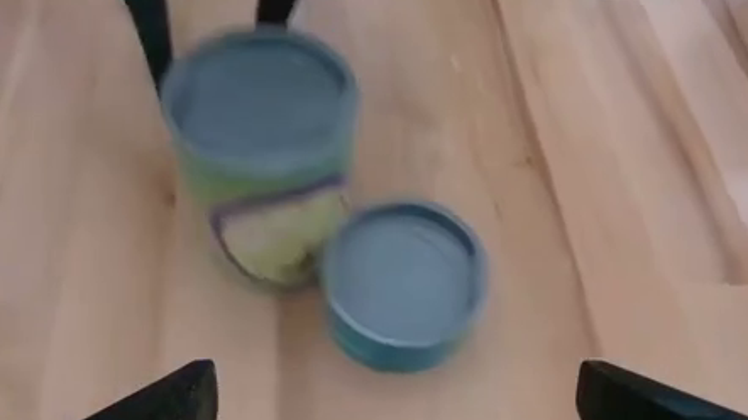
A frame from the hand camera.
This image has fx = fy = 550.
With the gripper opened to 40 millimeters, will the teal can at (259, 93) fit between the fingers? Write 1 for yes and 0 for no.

0

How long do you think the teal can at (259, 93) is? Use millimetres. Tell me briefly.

100 millimeters or so.

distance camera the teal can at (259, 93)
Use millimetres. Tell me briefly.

Depth: 192 millimeters.

